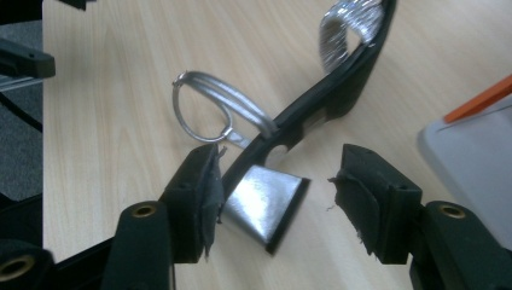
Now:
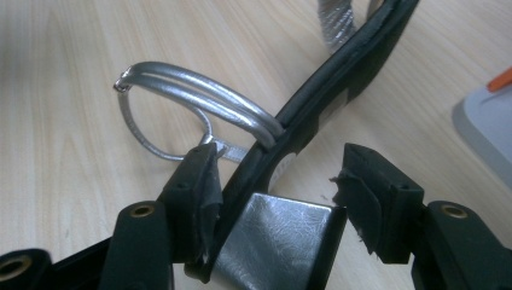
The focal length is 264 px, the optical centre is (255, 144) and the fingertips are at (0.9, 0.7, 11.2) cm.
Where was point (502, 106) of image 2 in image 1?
[455, 136]
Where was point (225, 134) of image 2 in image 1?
[240, 128]
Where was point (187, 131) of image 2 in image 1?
[213, 122]
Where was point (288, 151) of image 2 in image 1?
[279, 143]
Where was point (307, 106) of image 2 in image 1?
[295, 115]
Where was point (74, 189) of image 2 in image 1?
[128, 168]
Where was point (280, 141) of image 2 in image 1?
[274, 135]
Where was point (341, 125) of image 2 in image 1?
[332, 137]
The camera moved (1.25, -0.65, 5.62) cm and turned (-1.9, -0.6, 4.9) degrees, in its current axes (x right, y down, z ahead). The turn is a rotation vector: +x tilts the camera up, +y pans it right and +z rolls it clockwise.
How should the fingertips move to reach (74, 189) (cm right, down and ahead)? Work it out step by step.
Match in image 1: (128, 168)
Lens distortion: small
Without the rotation = (128, 168) rotated by (1.9, 0.6, -4.9) degrees = (134, 170)
Parallax in x = 134 − 74 = 60 px
Pixels from centre = 134 − 255 = -121 px
Depth = (focal length × move right − pixels from centre × move ahead) ÷ parallax = (264 × 1.25 − (-121) × 5.62) ÷ 60 = (330 − (-680.02)) ÷ 60 = 1010.02 ÷ 60 = 16.8 cm
Right of the camera ≈ -11.7 cm
Down from the camera ≈ 2.9 cm
Offset = (right, down, depth) − fingertips = (-11.7, 2.9, 16.8) − (0.9, 0.7, 11.2) = (-12.6, 2.2, 5.6) cm
Is that point where the fingertips would close? no
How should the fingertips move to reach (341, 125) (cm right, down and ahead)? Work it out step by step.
Match in image 1: (332, 137)
Lens distortion: small
Without the rotation = (332, 137) rotated by (1.9, 0.6, -4.9) degrees = (334, 121)
Parallax in x = 334 − 341 = -7 px, too small to triangulate
Estimated depth ≈ 17.8 cm
Right of the camera = (x − centre x) × depth ÷ focal length = (341 − 255) × 17.8 ÷ 264 = 5.8 cm
Down from the camera = (y − centre y) × depth ÷ focal length = (125 − 144) × 17.8 ÷ 264 = -1.3 cm
Offset = (right, down, depth) − fingertips = (5.8, -1.3, 17.8) − (0.9, 0.7, 11.2) = (4.9, -2.0, 6.6) cm
Is that point where the fingertips would close? no
